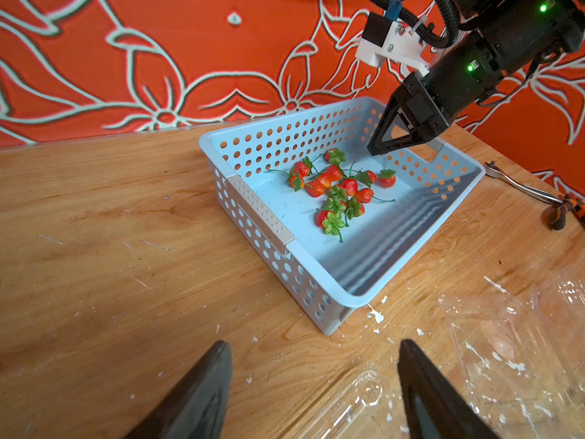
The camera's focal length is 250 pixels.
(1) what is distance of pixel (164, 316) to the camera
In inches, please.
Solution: 8.6
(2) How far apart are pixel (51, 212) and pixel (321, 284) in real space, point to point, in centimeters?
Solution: 28.3
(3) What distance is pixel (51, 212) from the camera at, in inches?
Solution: 10.6
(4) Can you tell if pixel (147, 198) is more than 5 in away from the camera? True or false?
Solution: true
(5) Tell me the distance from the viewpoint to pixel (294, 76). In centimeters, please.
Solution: 46.7
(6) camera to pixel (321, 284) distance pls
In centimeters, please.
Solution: 16.6
